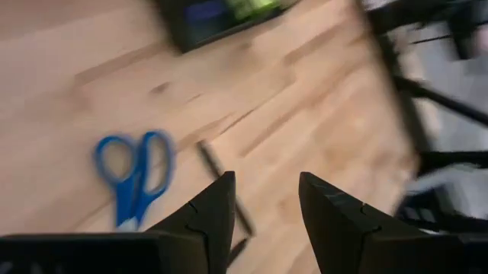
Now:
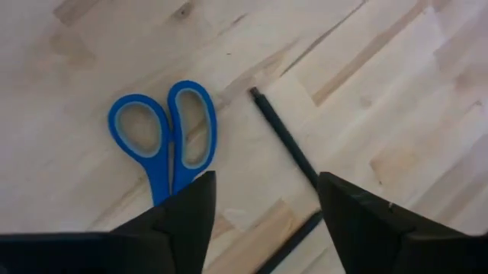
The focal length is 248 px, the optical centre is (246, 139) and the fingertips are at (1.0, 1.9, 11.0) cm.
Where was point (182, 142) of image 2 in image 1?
[147, 173]
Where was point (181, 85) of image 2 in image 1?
[152, 133]
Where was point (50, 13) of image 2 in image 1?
[72, 76]
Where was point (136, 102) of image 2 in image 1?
[117, 140]
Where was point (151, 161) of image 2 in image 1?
[121, 185]
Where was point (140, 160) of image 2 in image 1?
[112, 184]
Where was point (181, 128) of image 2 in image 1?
[147, 163]
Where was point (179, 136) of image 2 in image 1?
[145, 168]
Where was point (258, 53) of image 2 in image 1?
[204, 120]
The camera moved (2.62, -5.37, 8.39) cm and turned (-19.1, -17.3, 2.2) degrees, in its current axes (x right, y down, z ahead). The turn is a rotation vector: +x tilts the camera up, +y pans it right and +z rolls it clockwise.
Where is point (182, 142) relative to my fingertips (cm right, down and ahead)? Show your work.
Match in image 1: (147, 173)
Lens distortion: small
Corrected for the turn = (147, 173) rotated by (19.1, 17.3, -2.2) degrees = (226, 92)
Parallax in y = 92 - 142 = -50 px
Pixels from centre = 92 - 139 = -47 px
Depth = (focal length * move down - pixels from centre * move ahead) / parallax = (248 * (-5.37) - (-47) * 8.39) / (-50) = (-1331.76 - (-394.33)) / (-50) = -937.43 / (-50) = 18.7 cm
Right of the camera = (x - centre x) * depth / focal length = (182 - 246) * 18.7 / 248 = -4.8 cm
Down from the camera = (y - centre y) * depth / focal length = (142 - 139) * 18.7 / 248 = 0.2 cm
Offset = (right, down, depth) - fingertips = (-4.8, 0.2, 18.7) - (1.0, 1.9, 11.0) = (-5.8, -1.7, 7.7) cm
Would the fingertips close on that exact spot? no
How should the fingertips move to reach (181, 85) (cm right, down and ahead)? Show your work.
Match in image 1: (152, 133)
Lens distortion: small
Corrected for the turn = (152, 133) rotated by (19.1, 17.3, -2.2) degrees = (227, 51)
Parallax in x = 227 - 181 = 46 px
Pixels from centre = 227 - 246 = -19 px
Depth = (focal length * move right - pixels from centre * move ahead) / parallax = (248 * 2.62 - (-19) * 8.39) / 46 = (649.76 - (-159.41)) / 46 = 809.17 / 46 = 17.6 cm
Right of the camera = (x - centre x) * depth / focal length = (181 - 246) * 17.6 / 248 = -4.6 cm
Down from the camera = (y - centre y) * depth / focal length = (85 - 139) * 17.6 / 248 = -3.8 cm
Offset = (right, down, depth) - fingertips = (-4.6, -3.8, 17.6) - (1.0, 1.9, 11.0) = (-5.6, -5.7, 6.6) cm
Would the fingertips close on that exact spot? no
